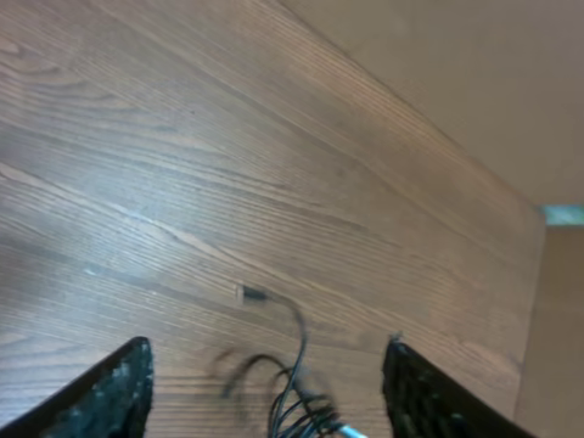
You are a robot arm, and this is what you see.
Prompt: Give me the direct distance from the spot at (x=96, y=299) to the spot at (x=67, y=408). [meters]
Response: 0.435 meters.

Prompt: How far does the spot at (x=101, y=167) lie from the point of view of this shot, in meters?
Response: 0.450 meters.

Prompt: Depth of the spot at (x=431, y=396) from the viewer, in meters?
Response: 0.070 meters.

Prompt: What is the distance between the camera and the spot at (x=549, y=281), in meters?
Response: 0.988 meters.

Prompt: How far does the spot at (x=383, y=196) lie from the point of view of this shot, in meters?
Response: 0.710 meters.

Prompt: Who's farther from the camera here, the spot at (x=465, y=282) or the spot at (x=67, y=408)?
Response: The spot at (x=465, y=282).

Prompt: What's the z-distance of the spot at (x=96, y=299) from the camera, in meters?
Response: 0.444 meters.

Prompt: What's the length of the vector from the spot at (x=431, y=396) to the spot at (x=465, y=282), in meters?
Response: 0.849 meters.

